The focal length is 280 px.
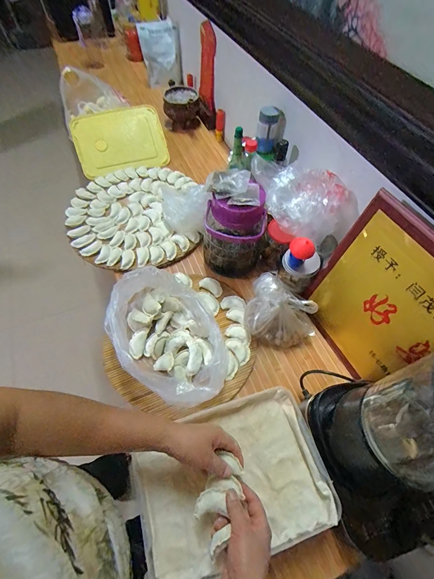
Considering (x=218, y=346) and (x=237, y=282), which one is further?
(x=237, y=282)

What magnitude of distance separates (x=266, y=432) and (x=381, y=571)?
0.768 metres

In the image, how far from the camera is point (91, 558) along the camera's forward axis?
0.298m

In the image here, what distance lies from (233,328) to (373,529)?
1.397 ft

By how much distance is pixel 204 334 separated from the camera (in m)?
0.659

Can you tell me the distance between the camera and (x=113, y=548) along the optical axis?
13.49 inches

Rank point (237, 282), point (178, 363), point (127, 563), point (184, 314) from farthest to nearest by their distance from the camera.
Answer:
1. point (237, 282)
2. point (184, 314)
3. point (178, 363)
4. point (127, 563)

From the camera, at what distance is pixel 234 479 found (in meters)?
0.431

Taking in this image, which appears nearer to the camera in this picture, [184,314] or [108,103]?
[184,314]

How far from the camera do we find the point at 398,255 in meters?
0.473

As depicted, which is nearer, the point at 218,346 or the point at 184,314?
the point at 218,346

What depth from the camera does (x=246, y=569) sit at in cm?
33.9

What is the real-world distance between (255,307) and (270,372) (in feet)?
0.515

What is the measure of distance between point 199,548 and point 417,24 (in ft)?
2.758

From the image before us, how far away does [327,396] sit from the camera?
20.75 inches

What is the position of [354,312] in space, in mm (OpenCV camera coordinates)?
(317, 54, 643)

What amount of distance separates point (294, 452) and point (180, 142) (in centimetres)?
111.0

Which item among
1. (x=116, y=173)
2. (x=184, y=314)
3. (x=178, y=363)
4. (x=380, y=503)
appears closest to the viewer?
(x=380, y=503)

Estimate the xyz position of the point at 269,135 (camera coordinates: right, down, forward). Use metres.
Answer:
(0.143, -0.421, 0.761)

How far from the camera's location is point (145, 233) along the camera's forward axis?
83.3cm

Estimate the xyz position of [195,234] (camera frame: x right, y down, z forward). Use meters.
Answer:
(-0.064, -0.162, 0.816)

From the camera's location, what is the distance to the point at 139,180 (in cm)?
96.1

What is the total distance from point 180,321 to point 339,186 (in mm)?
473
